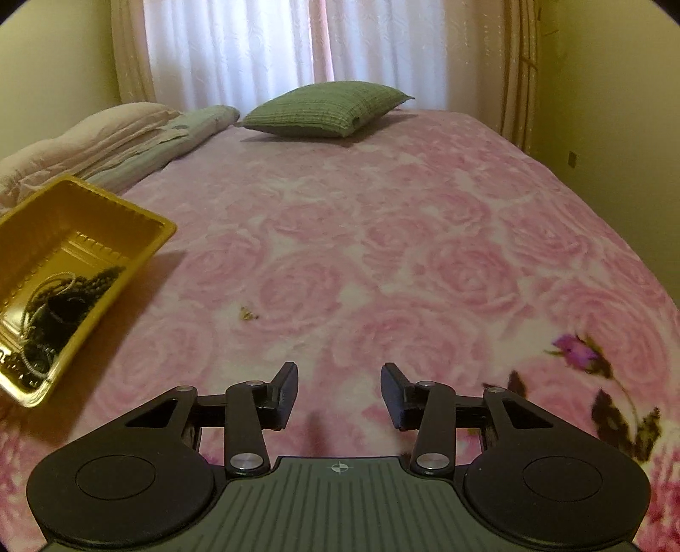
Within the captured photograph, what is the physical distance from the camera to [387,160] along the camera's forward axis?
1.929 ft

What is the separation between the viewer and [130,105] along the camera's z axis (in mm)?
709

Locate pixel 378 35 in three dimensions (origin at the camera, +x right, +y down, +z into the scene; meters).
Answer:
(0.219, -1.416, 1.302)

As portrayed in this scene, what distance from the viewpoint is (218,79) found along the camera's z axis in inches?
60.87

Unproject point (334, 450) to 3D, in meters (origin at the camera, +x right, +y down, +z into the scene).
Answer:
(-0.002, 0.088, 0.163)

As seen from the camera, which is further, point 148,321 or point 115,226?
point 115,226

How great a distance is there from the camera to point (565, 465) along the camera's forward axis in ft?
0.152

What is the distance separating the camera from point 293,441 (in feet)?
0.555

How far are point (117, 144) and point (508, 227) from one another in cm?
92.5

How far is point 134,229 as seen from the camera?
1.087 ft

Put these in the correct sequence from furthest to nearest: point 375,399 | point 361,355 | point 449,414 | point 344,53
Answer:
point 344,53
point 361,355
point 375,399
point 449,414

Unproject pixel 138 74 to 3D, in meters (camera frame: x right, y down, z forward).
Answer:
(-1.371, -1.504, 1.465)

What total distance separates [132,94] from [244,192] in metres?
2.083

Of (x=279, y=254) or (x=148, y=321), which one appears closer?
(x=148, y=321)

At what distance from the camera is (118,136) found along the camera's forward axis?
64.1cm

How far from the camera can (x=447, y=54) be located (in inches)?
52.00

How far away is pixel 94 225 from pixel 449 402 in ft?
1.464

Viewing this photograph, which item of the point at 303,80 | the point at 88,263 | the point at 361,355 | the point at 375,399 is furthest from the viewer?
the point at 303,80

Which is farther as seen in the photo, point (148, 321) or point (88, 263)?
point (88, 263)

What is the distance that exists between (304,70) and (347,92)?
39.95 inches

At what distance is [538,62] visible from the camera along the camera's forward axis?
1203 mm

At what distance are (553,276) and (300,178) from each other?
1.456ft

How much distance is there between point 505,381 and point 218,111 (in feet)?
4.547
